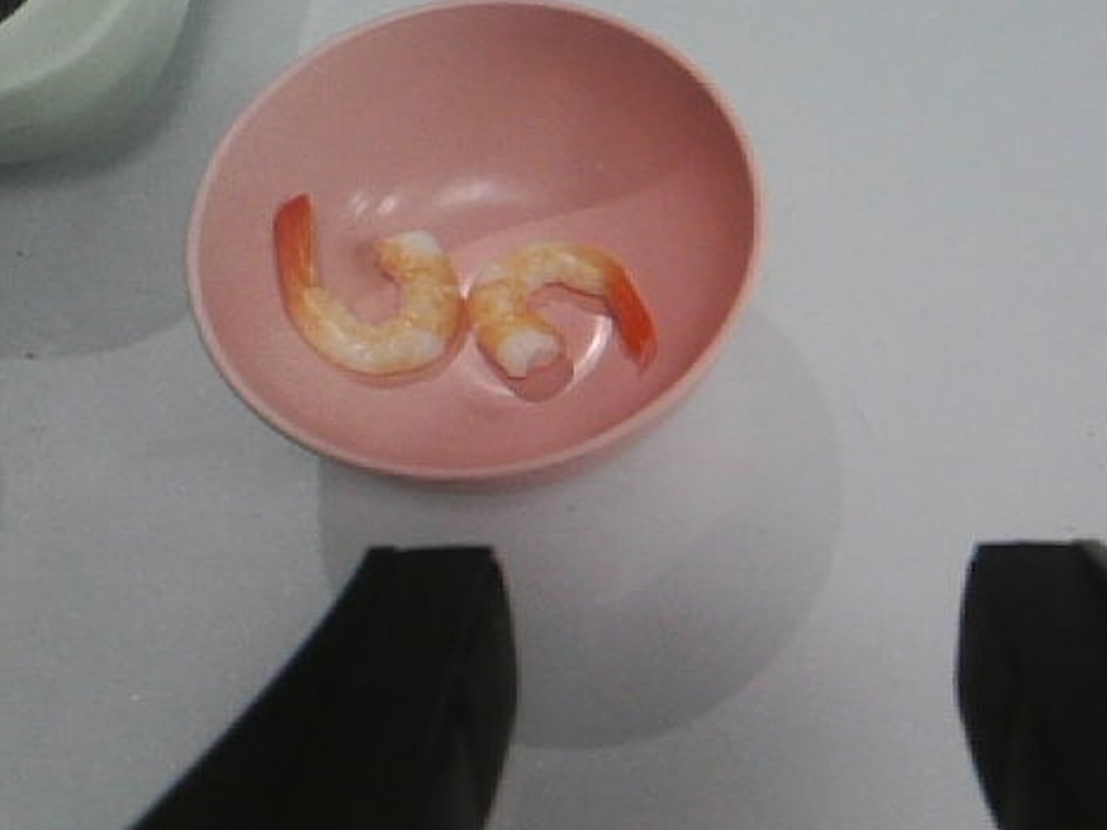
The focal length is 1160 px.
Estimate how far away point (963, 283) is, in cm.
33.9
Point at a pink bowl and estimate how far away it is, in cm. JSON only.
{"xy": [491, 124], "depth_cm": 32.7}
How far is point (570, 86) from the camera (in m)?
0.321
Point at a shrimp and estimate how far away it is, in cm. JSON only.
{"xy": [397, 345], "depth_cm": 30.9}
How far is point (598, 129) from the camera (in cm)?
32.6
